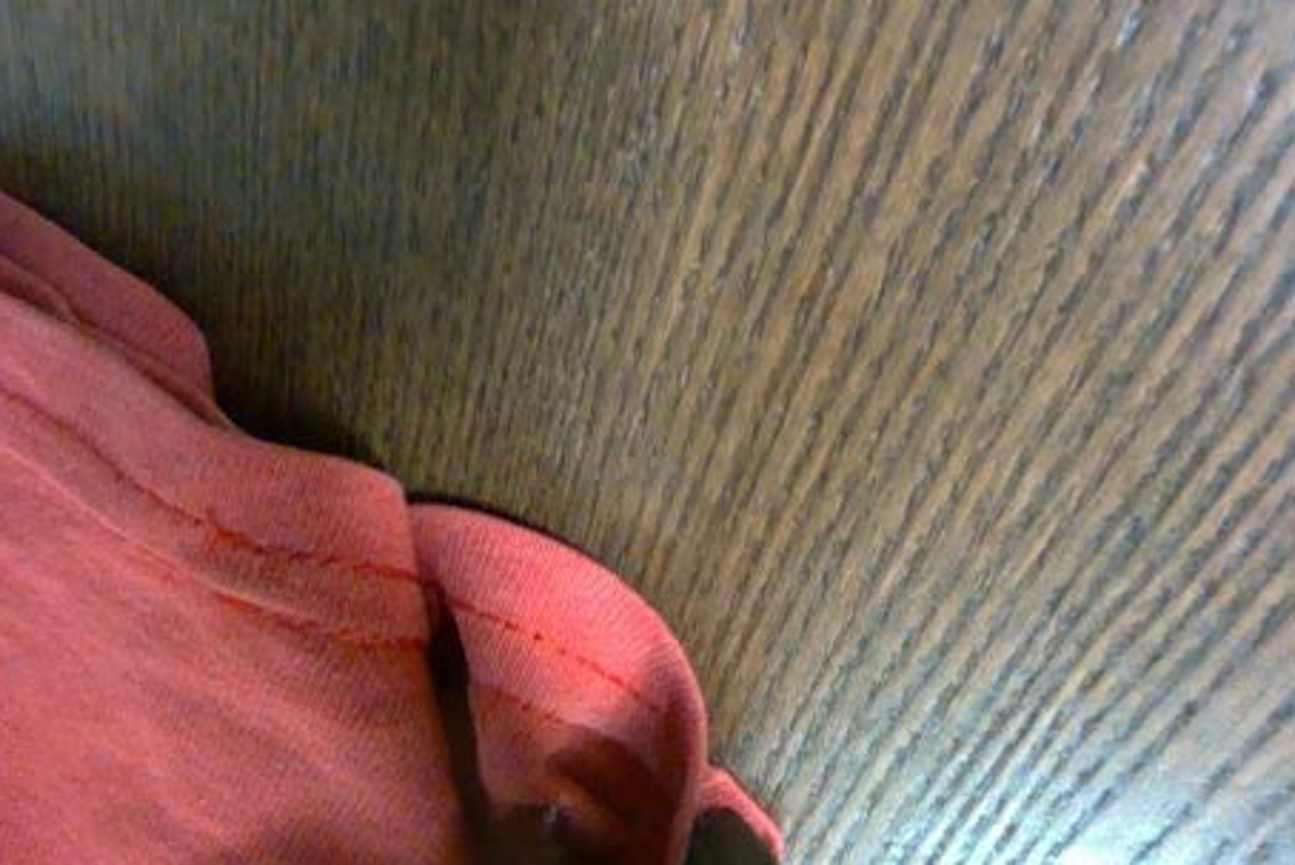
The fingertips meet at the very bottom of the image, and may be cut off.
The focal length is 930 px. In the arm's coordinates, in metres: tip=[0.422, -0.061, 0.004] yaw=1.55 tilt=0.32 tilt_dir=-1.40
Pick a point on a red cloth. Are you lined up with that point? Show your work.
Red cloth: at (118, 598)
Where the gripper would land: (617, 851)
Gap right in the picture ≈ -0.057 m
Gap up in the picture ≈ 0.019 m
Picture right, in the arm's axes = (cos(yaw), sin(yaw)) = (cos(1.55), sin(1.55)) = (0.021, 1.000)
Picture up, in the arm's axes = (-sin(yaw), cos(yaw)) = (-1.000, 0.021)
Move = gap right · picture right + gap up · picture up = -0.057 · (0.021, 1.000) + 0.019 · (-1.000, 0.021) = (-0.020, -0.057) m
New position = tip + move = (0.422, -0.061) + (-0.020, -0.057) = (0.402, -0.118) m
Length of the move = √((-0.020)² + (-0.057)²) = 0.060 m
Lined up (within 0.02 m)? 0.060 ≥ 0.02, so no
